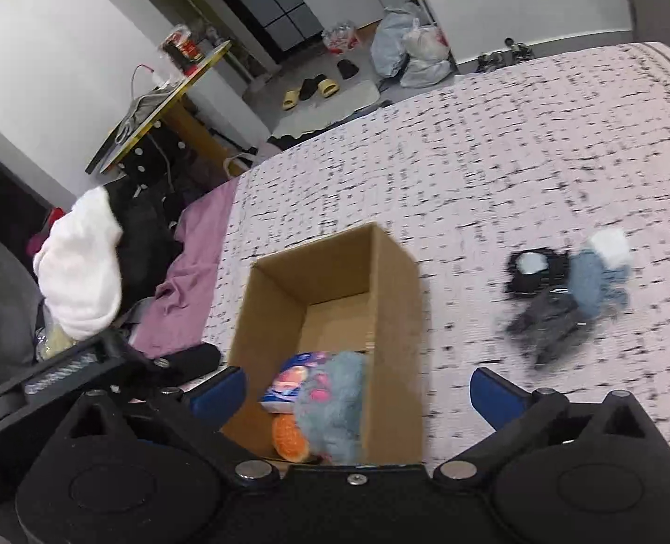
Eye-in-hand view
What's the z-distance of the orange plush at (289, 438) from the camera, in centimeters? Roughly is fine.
Depth: 30 cm.
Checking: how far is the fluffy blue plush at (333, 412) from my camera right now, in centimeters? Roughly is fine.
Somewhere near 24 cm.
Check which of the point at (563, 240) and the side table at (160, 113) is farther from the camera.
Farther: the side table at (160, 113)
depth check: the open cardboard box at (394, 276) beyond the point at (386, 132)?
no
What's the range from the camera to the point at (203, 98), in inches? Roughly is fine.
60 in.
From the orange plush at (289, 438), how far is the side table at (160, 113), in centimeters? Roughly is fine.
approx 79 cm
